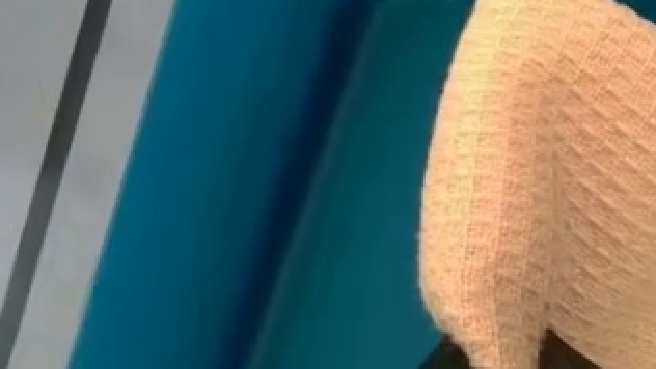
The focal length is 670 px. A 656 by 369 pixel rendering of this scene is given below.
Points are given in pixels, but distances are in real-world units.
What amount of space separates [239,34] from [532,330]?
0.102 metres

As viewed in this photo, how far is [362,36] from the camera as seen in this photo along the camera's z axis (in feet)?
0.654

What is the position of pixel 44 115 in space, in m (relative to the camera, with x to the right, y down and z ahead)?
(-0.599, -0.145, 1.568)

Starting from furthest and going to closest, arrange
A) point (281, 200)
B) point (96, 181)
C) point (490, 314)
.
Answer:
1. point (96, 181)
2. point (281, 200)
3. point (490, 314)

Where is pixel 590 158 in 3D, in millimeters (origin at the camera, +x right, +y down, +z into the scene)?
(40, -4, 99)

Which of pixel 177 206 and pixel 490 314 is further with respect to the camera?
pixel 177 206

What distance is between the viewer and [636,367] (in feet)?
0.344

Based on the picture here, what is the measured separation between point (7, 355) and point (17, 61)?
0.659 m

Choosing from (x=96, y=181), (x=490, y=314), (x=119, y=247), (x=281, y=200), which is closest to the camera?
(x=490, y=314)

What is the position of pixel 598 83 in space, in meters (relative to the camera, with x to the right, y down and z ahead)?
(0.041, -0.016, 0.099)

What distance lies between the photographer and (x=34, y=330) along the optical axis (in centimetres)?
156.5

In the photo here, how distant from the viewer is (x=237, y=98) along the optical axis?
0.549 ft

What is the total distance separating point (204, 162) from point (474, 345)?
99 millimetres

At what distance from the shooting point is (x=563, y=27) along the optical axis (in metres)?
0.100

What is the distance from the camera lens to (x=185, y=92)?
15.5 cm

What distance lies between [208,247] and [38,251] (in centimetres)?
151.2

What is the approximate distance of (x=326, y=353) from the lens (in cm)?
20.0

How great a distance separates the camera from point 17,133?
1611 millimetres

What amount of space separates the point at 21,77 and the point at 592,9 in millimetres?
1679

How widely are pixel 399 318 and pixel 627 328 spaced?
9.0 cm

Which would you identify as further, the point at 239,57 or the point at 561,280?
the point at 239,57

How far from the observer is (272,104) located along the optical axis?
179 millimetres
